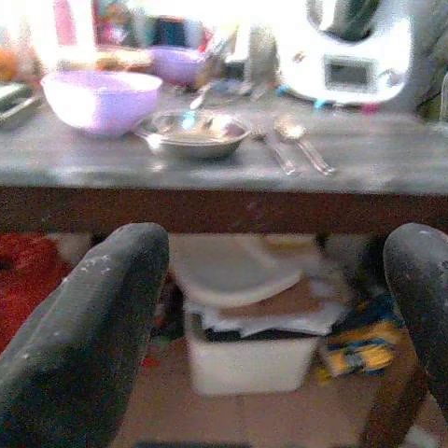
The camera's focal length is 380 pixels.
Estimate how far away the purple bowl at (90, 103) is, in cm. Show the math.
Real size ≈ 12.2 cm
Edge pixels: (48, 101), (154, 106)
Apparent size = sqrt((154 - 48)^2 + (106 - 101)^2) = 106 px
Depth = focal length * real size / apparent size = 380 * 12.2 / 106 = 43.7 cm
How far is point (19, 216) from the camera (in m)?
0.391
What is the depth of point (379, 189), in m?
0.438
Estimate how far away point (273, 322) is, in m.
0.864
